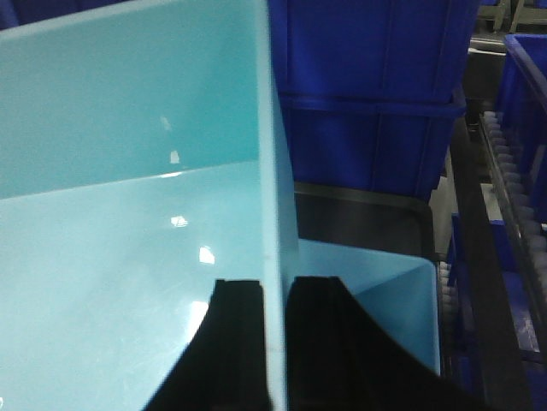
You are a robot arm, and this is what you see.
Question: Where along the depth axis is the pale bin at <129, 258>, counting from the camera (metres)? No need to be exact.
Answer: 0.23 metres

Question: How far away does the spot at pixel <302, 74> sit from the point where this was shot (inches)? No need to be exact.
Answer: 24 inches

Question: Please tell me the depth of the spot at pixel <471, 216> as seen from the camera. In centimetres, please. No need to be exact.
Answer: 65 centimetres

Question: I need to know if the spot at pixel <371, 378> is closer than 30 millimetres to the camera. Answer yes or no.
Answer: no

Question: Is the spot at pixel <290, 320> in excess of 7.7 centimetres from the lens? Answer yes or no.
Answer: yes

